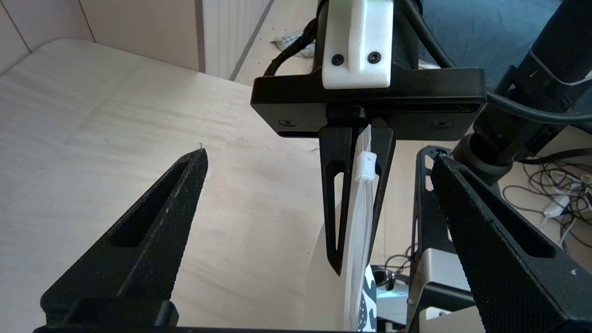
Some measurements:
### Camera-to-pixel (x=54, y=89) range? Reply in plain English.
Along the camera's viewing axis, pixel (x=54, y=89) is 293 mm out.

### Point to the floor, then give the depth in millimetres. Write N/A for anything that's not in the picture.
(x=520, y=196), 1380 mm

